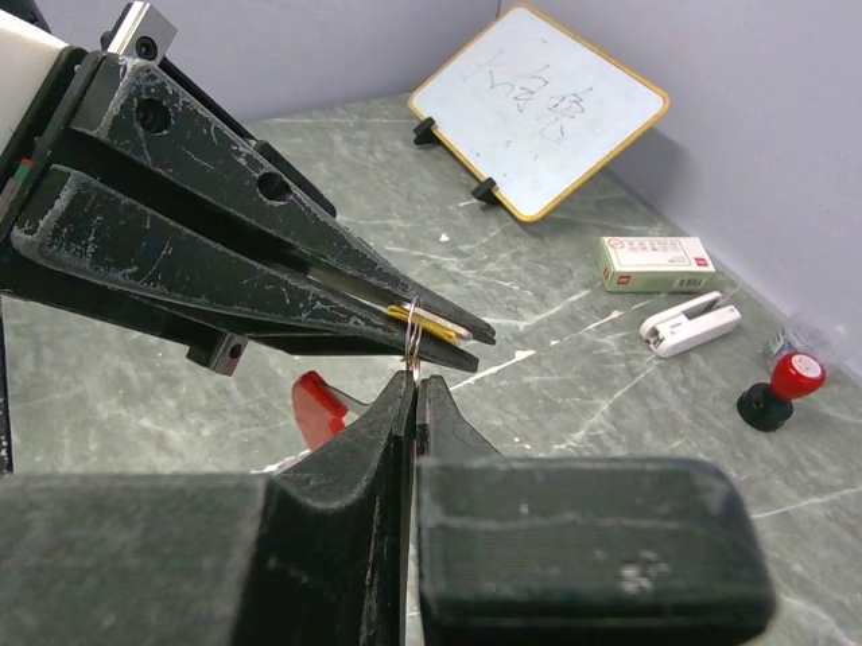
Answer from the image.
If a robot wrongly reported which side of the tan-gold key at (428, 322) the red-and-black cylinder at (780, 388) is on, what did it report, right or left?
left

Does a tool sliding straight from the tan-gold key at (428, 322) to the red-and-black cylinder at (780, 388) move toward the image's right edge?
yes

